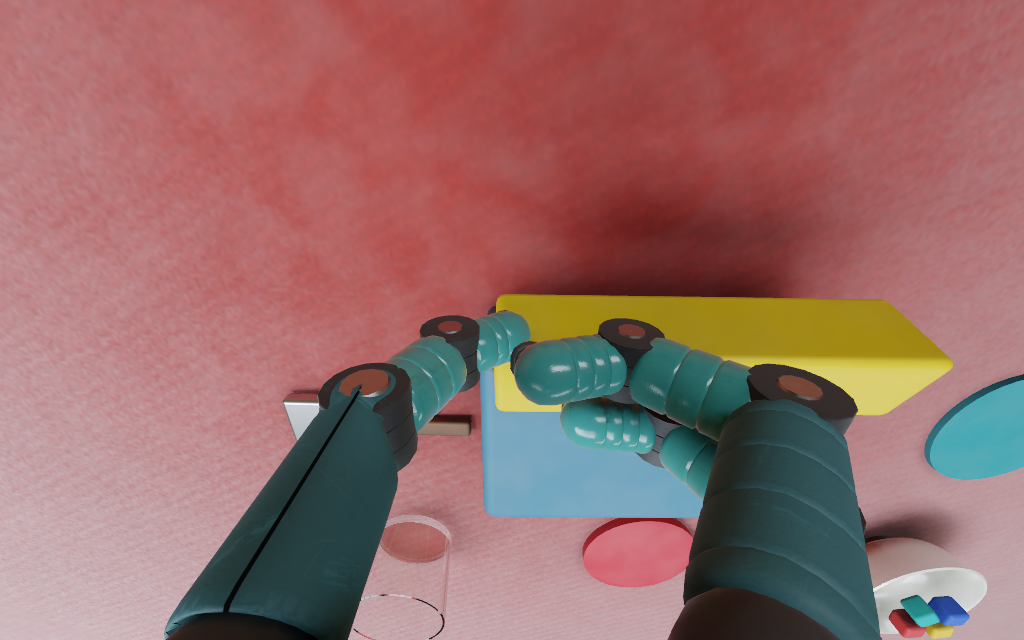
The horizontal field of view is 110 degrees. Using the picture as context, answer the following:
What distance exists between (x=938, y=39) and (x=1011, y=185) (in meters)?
0.112

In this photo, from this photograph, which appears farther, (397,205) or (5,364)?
(5,364)

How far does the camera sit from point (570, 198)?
0.227m

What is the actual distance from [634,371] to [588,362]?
11 mm

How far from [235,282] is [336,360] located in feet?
0.283

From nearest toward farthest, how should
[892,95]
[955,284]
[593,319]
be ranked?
1. [593,319]
2. [892,95]
3. [955,284]

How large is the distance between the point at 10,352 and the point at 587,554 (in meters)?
0.531

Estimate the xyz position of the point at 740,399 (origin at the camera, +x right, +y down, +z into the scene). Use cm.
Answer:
(4.5, 1.6, 7.0)

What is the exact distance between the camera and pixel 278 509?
54 mm

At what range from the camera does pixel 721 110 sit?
0.205 m

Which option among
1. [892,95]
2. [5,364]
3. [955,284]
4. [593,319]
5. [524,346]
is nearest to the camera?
[524,346]

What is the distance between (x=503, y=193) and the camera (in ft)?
0.740

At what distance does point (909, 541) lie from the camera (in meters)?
0.355

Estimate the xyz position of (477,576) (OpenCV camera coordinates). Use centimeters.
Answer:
(-4.0, 29.8, 41.7)

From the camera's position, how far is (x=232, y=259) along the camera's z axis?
24.4cm

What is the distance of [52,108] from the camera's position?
0.204 meters

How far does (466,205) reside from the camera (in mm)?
229

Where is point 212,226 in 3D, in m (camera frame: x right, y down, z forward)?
(-0.196, -0.061, 0.234)

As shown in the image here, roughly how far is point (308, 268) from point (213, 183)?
0.233 ft

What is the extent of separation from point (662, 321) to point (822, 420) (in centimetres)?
9.2

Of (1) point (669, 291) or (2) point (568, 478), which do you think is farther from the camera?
(1) point (669, 291)

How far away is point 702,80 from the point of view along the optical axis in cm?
19.9

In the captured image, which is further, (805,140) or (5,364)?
(5,364)
